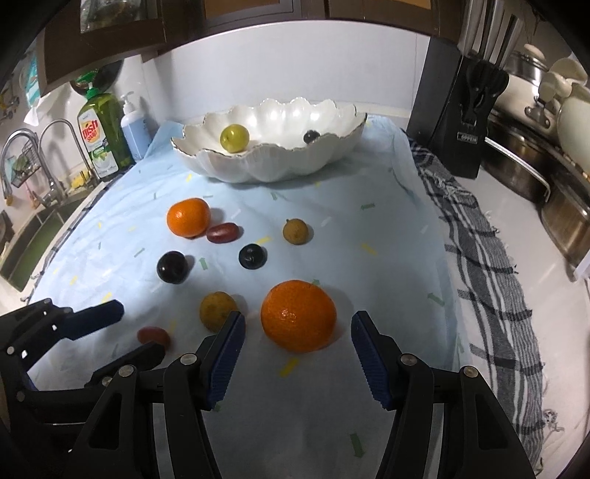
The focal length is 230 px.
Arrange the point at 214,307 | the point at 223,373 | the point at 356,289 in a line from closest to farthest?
the point at 223,373, the point at 214,307, the point at 356,289

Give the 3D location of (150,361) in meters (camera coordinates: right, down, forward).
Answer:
(-0.089, 0.065, 0.104)

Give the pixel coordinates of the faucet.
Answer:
(44, 161)

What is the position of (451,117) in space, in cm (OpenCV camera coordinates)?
(22.0, -19.7, 22.9)

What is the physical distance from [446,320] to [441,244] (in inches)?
2.63

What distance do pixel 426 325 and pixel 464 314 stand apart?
0.138 ft

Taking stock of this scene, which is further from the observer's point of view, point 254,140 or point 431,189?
point 254,140

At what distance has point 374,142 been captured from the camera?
33.0cm

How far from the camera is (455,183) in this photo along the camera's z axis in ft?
0.833

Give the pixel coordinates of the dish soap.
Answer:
(101,136)

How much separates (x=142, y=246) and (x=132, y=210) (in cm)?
10.4

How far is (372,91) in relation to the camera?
358mm

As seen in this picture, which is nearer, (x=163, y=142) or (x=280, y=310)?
(x=280, y=310)

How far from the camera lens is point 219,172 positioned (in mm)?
230

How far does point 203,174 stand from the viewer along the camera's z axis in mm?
259

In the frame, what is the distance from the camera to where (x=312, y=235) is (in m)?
0.200

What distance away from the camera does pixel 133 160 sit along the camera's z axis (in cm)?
41.2

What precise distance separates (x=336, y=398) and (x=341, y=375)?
15 millimetres

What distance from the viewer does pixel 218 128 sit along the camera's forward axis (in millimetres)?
352
